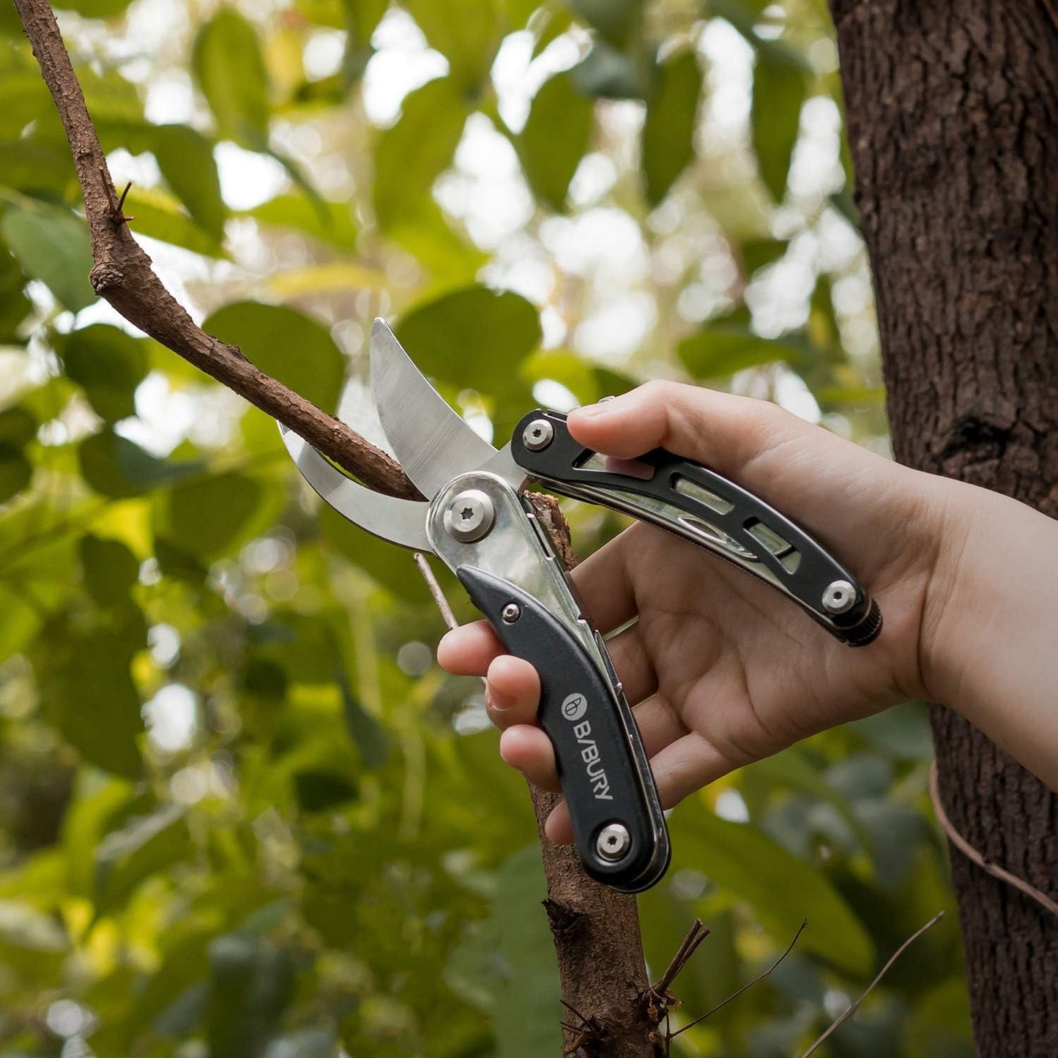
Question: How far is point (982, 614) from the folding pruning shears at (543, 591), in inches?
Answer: Close to 4.7 in.

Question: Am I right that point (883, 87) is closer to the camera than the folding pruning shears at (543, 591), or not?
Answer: no

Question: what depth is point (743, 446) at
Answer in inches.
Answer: It's 17.7 in away.

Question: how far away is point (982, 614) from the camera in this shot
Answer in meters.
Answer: Roughly 0.434 m from the viewpoint.

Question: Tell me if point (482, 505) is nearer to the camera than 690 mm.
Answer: yes

